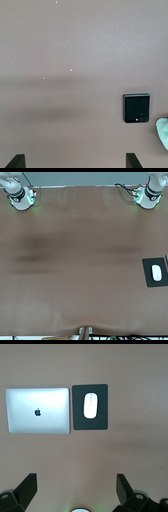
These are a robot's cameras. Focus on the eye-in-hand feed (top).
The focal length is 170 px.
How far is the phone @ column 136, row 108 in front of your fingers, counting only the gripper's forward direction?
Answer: 32.3 centimetres
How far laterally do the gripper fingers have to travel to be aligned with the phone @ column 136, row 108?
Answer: Right: 15.5 centimetres
